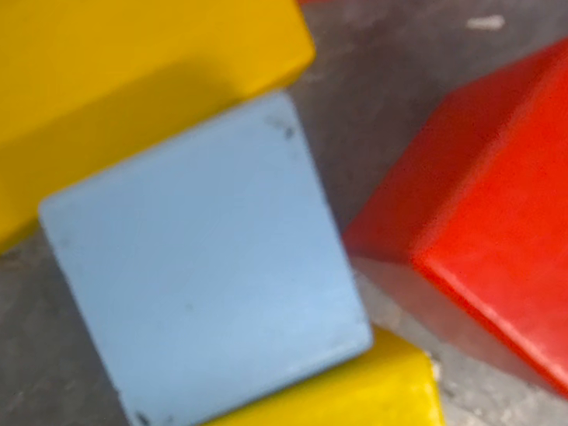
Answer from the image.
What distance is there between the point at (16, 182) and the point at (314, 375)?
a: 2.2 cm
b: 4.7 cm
b
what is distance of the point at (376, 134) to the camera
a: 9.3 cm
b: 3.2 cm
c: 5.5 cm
a
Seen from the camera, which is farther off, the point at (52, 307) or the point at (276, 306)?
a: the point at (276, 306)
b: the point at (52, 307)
b
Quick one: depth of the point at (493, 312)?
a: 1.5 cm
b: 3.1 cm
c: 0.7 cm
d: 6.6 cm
d
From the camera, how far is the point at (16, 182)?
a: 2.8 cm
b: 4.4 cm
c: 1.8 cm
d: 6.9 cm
d
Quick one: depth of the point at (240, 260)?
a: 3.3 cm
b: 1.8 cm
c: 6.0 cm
c
